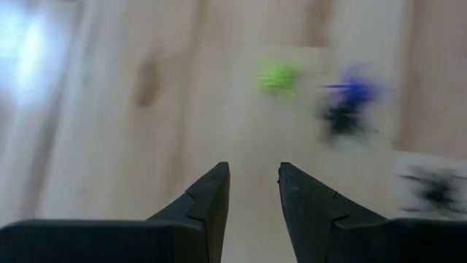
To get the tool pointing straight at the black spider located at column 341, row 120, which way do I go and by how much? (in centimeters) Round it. right 5, up 2
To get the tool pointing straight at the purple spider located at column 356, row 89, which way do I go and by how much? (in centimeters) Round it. right 6, up 3
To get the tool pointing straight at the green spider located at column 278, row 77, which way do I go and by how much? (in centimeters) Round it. right 2, up 4
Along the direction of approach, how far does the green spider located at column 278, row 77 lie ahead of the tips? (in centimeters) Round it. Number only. 5
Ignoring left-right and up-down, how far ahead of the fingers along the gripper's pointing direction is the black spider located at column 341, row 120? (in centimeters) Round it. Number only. 4
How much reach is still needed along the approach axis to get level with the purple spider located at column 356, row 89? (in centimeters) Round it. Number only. 4
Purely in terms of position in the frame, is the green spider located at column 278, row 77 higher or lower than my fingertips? higher
